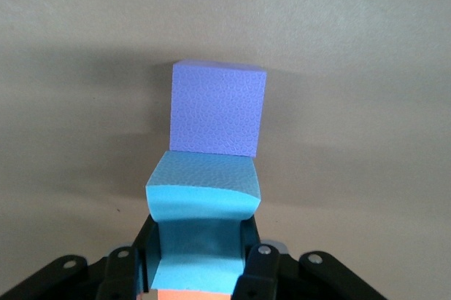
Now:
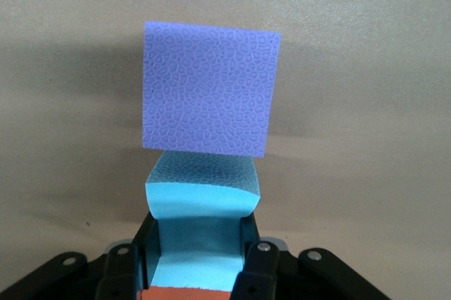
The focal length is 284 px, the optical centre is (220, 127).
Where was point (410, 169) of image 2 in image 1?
[372, 166]
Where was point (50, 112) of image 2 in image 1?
[94, 122]
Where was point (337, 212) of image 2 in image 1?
[316, 199]
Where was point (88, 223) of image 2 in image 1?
[120, 208]
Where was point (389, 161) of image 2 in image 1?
[355, 159]
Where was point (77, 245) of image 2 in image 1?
[111, 225]
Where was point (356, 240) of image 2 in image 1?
[332, 222]
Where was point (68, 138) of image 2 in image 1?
[106, 142]
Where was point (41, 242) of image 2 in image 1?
[82, 223]
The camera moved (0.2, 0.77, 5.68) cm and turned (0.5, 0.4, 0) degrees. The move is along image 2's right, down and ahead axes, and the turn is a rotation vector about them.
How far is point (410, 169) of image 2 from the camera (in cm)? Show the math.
Match in image 1: (372, 166)
Lens distortion: small
With the camera's turn undone = (372, 166) rotated by (-0.5, -0.4, 0) degrees = (370, 168)
Disparity in x = 370 - 410 = -40 px
Pixels from centre = 370 - 220 = 150 px
Depth = (focal length * move right - pixels from centre * move ahead) / disparity = (284 * 0.2 - 150 * 5.68) / (-40) = (56.8 - 852) / (-40) = -795.2 / (-40) = 19.9 cm
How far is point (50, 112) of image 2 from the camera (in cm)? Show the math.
Match in image 1: (94, 122)
Lens distortion: small
With the camera's turn undone = (94, 122) rotated by (-0.5, -0.4, 0) degrees = (92, 124)
Disparity in x = 92 - 50 = 42 px
Pixels from centre = 92 - 220 = -128 px
Depth = (focal length * move right - pixels from centre * move ahead) / disparity = (284 * 0.2 - (-128) * 5.68) / 42 = (56.8 - (-727.04)) / 42 = 783.84 / 42 = 18.7 cm
